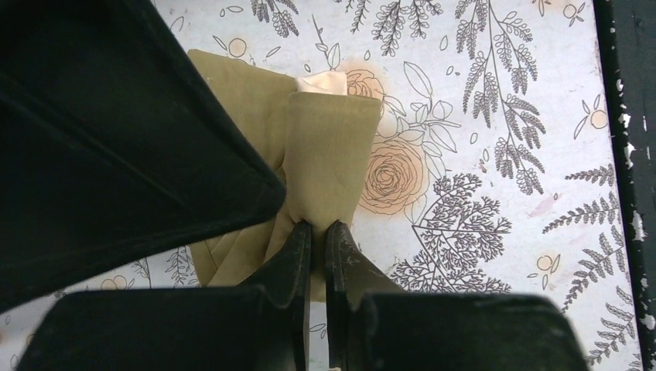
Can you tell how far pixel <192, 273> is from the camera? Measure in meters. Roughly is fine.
0.18 m.
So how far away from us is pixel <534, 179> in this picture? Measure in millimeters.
160 mm.
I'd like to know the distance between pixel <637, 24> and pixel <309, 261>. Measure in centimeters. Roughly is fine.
18 cm.
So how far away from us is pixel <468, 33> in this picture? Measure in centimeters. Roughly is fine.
16 cm.
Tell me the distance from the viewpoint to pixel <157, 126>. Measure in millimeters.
72 mm.
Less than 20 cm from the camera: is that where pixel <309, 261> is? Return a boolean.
True
